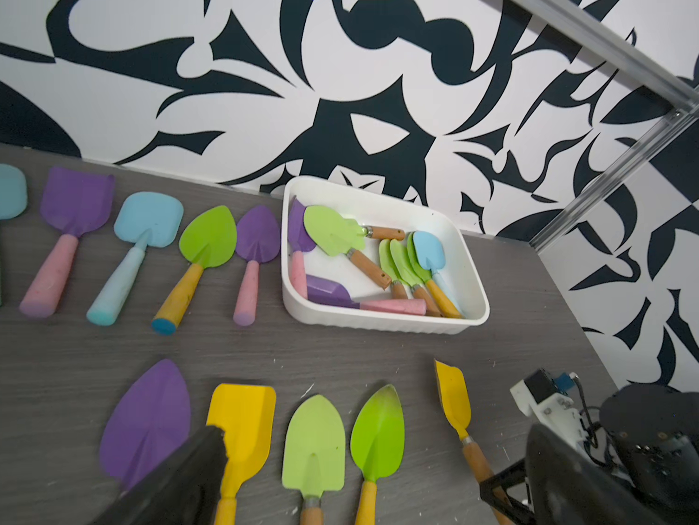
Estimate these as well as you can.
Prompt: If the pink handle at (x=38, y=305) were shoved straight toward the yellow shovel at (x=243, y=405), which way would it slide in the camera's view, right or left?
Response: Right.

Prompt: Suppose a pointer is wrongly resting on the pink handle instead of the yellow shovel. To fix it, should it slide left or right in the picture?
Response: Right.

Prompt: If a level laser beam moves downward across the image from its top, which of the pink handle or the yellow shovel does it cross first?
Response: The pink handle.

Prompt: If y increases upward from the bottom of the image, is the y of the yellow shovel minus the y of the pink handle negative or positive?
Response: Negative.

